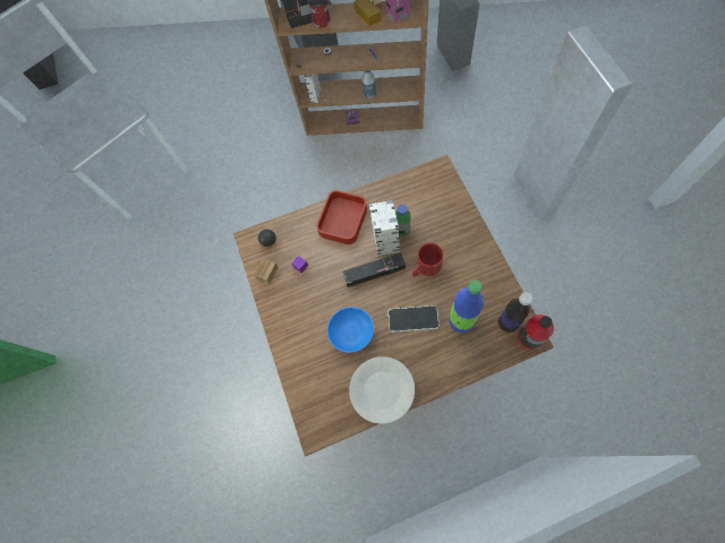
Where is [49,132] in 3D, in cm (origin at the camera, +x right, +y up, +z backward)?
(-139.4, 62.0, -221.0)

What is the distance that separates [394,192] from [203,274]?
125.5cm

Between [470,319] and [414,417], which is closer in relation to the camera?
[470,319]

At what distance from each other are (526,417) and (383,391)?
3.247ft

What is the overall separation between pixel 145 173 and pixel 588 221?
7.762ft

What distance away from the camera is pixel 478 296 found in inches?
45.43

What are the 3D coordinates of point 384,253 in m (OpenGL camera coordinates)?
(0.072, 0.054, -1.468)

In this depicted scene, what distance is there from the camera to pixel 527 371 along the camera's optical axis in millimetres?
2067

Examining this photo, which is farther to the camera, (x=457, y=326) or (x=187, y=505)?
(x=187, y=505)

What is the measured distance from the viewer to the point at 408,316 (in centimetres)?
138.5

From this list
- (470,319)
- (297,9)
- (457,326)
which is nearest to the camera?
(470,319)

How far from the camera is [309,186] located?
2.531 meters

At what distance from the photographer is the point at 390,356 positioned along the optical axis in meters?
1.353

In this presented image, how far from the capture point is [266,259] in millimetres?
1467

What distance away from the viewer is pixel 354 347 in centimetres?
136.0

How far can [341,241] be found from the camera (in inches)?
58.72

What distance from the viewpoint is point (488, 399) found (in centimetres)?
203.8

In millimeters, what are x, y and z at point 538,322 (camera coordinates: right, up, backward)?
(461, -135, -1194)

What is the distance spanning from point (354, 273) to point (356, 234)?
134 millimetres

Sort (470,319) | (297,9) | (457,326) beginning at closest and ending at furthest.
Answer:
1. (470,319)
2. (457,326)
3. (297,9)

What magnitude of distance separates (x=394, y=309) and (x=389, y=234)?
22.5 cm

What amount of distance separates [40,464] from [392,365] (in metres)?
1.759

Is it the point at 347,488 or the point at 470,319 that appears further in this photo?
the point at 347,488
